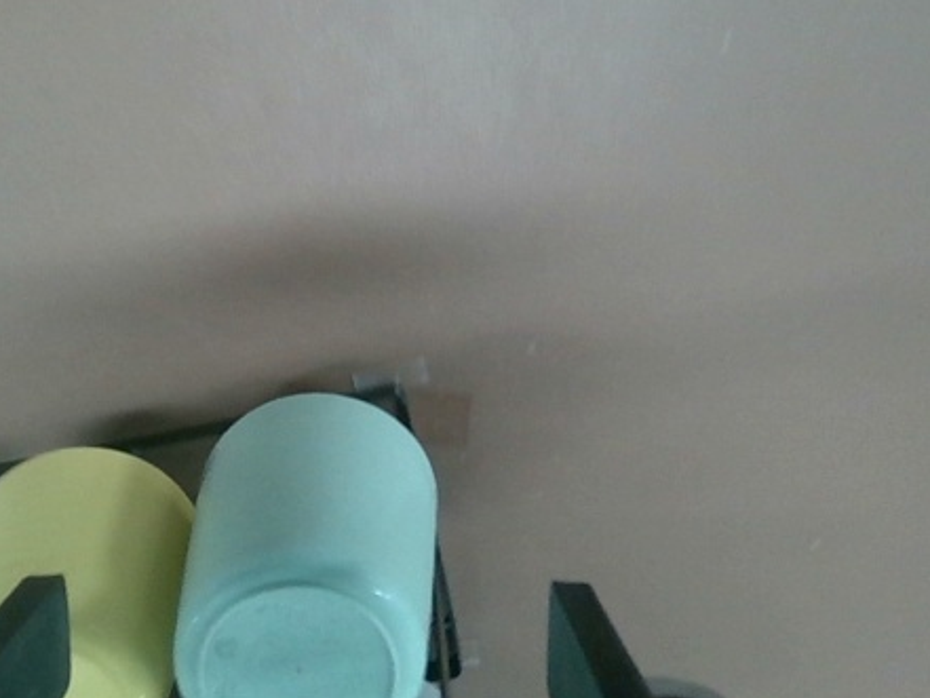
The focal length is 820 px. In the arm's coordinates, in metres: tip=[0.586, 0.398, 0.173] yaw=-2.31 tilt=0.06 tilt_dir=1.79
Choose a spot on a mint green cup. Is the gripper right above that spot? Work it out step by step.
Mint green cup: pixel (311, 557)
Where the gripper would land: (326, 538)
Offset right in the image ≈ -0.004 m
Offset up in the image ≈ -0.002 m
Image right, in the arm's axes = (cos(yaw), sin(yaw)) = (cos(-2.31), sin(-2.31)) = (-0.674, -0.739)
Image up, in the arm's axes = (-sin(yaw), cos(yaw)) = (0.739, -0.674)
Move = offset right * image right + offset up * image up = -0.004 * (-0.674, -0.739) + (-0.002) * (0.739, -0.674) = (0.001, 0.004) m
Goal = tip + move = (0.586, 0.398) + (0.001, 0.004) = (0.587, 0.402) m
Distance to move = sqrt(0.001^2 + 0.004^2) = 0.004 m
Lined up (within 0.02 m)? 0.004 < 0.02, so yes
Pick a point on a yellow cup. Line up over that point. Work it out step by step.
Yellow cup: pixel (100, 519)
Where the gripper would land: (326, 538)
Offset right in the image ≈ -0.069 m
Offset up in the image ≈ -0.012 m, ignoring height (the point only appears above the landing spot because of the viewpoint)
Image right, in the arm's axes = (cos(yaw), sin(yaw)) = (cos(-2.31), sin(-2.31)) = (-0.674, -0.739)
Image up, in the arm's axes = (-sin(yaw), cos(yaw)) = (0.739, -0.674)
Move = offset right * image right + offset up * image up = -0.069 * (-0.674, -0.739) + (-0.012) * (0.739, -0.674) = (0.038, 0.059) m
Goal = tip + move = (0.586, 0.398) + (0.038, 0.059) = (0.624, 0.457) m
Distance to move = sqrt(0.038^2 + 0.059^2) = 0.070 m
Lined up before the move (within 0.02 m)? 0.070 >= 0.02, so no
